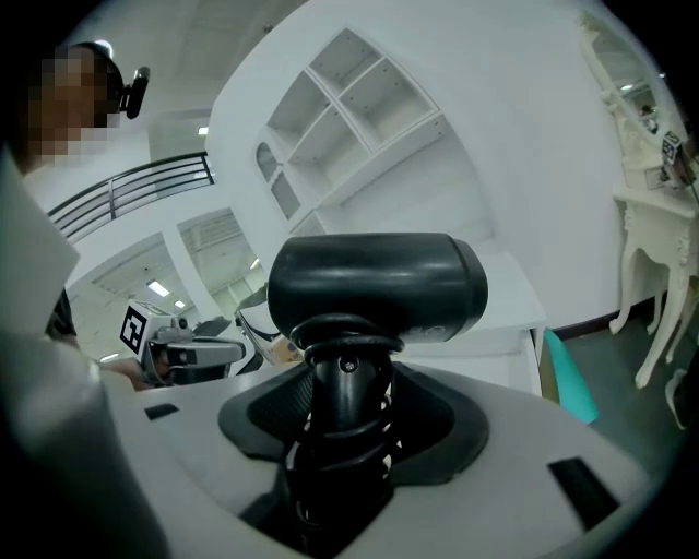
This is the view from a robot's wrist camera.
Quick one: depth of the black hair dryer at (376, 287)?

I'd say 9.3 cm.

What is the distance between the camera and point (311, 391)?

Its depth is about 9.3 cm.

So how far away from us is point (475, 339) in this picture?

Roughly 32.1 cm.

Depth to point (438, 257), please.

Looks like 9.4 cm.

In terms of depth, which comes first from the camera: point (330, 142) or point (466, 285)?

Point (466, 285) is the nearer one.

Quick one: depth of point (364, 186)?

Point (364, 186) sits about 84.8 cm away.

